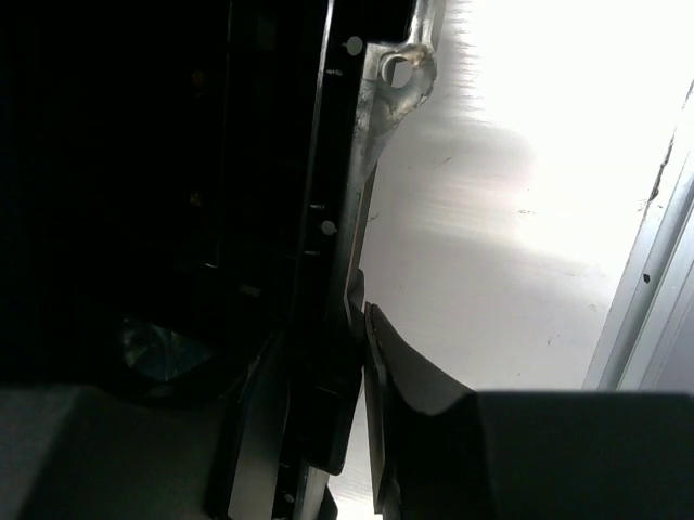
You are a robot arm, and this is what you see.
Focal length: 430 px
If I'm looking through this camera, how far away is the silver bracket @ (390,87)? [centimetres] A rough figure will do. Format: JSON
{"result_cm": 10}

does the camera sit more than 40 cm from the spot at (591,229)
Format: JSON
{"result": false}

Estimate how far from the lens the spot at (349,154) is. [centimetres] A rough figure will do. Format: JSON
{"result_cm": 10}

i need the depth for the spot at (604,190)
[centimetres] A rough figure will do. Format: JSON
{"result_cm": 19}

